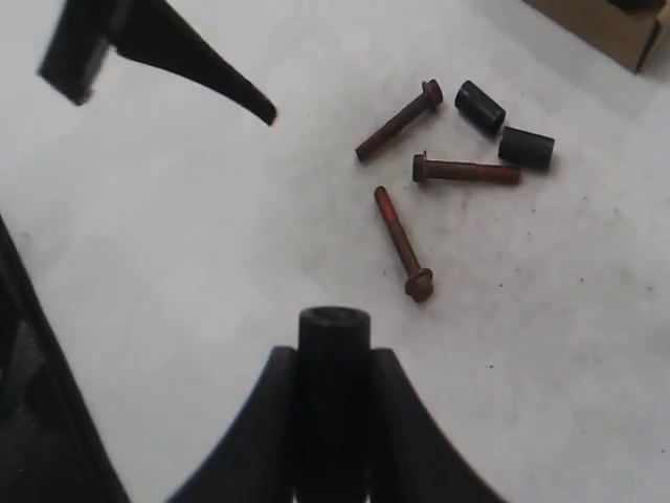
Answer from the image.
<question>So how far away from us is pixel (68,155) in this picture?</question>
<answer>17.3 inches from the camera.</answer>
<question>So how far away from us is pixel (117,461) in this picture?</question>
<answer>13.1 inches from the camera.</answer>
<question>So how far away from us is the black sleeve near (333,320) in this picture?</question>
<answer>4.2 inches from the camera.</answer>
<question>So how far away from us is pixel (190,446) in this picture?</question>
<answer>12.9 inches from the camera.</answer>
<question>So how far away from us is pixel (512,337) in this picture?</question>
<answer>12.0 inches from the camera.</answer>
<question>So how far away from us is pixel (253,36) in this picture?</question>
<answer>17.4 inches from the camera.</answer>
